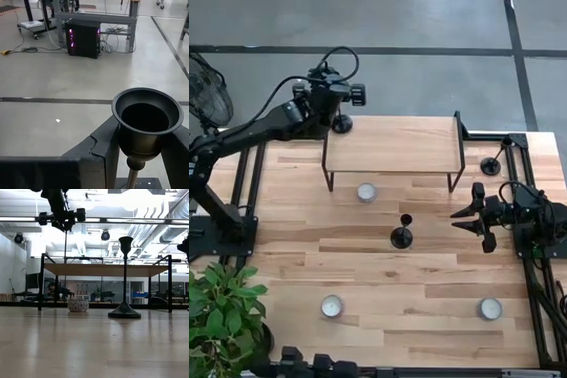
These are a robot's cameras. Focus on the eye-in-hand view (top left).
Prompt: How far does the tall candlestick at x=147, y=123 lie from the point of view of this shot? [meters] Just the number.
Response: 0.096

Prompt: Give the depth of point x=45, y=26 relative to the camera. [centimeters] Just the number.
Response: 321.3

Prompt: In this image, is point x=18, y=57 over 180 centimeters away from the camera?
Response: yes

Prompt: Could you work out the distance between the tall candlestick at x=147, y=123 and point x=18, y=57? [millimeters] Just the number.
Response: 2834

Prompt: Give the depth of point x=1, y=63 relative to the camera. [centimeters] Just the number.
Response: 251.9

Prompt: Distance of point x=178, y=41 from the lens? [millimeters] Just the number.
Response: 3143

